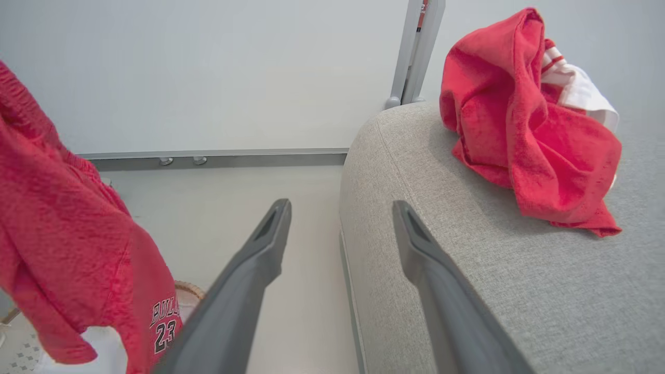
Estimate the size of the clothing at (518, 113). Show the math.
Actual size ≈ 21.0 cm
Edge pixels: (460, 39), (614, 234)
Size in pixels = √((614 − 460)² + (234 − 39)²) = 248 px
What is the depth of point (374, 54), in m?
0.598
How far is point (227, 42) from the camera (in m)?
0.551
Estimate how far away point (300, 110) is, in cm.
67.7
